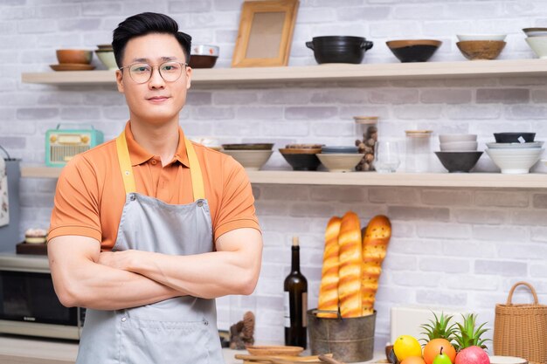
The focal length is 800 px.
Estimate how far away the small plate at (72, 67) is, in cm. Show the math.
Endpoints: (50, 67), (95, 67)
Real span ~ 21.2 cm
Apparent span = 95 - 50 = 45 px
Distance from the camera = focal length * real span / apparent span = 800 * 21.2 / 45 = 376.9 cm
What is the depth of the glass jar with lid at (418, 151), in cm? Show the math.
Endpoints: (418, 129), (418, 172)
Real span ~ 17.9 cm
Apparent span = 172 - 129 = 43 px
Distance from the camera = focal length * real span / apparent span = 800 * 17.9 / 43 = 333.0 cm
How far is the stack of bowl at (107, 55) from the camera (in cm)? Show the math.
Endpoints: (102, 44), (108, 69)
Real span ~ 12.1 cm
Apparent span = sqrt((108 - 102)**2 + (69 - 44)**2) = 26 px
Distance from the camera = focal length * real span / apparent span = 800 * 12.1 / 26 = 372.3 cm
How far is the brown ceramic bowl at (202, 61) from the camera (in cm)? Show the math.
Endpoints: (189, 61), (216, 62)
Real span ~ 11.9 cm
Apparent span = sqrt((216 - 189)**2 + (62 - 61)**2) = 27 px
Distance from the camera = focal length * real span / apparent span = 800 * 11.9 / 27 = 352.6 cm
